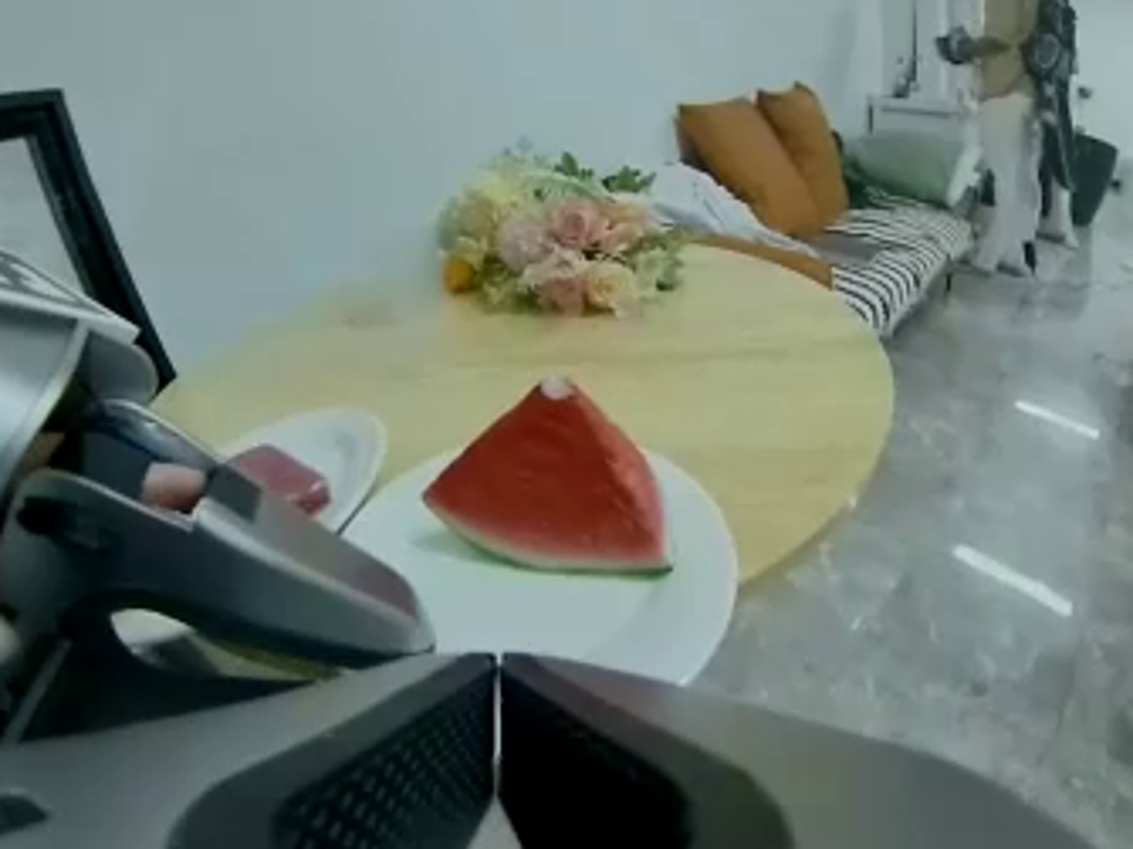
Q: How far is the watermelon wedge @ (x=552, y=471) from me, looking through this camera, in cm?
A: Roughly 17.1 cm from the viewpoint.
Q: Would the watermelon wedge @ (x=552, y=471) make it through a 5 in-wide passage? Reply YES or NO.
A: YES
